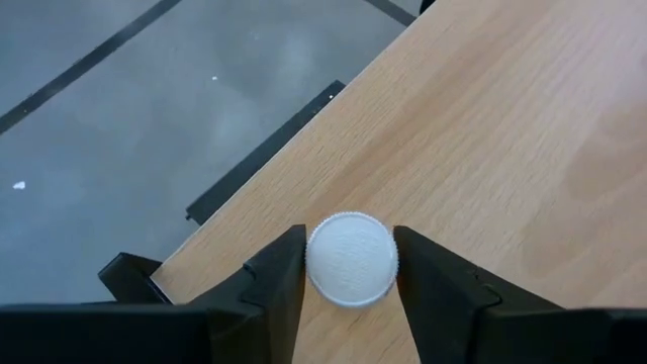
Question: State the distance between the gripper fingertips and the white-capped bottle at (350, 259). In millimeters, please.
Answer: About 23 mm straight-line.

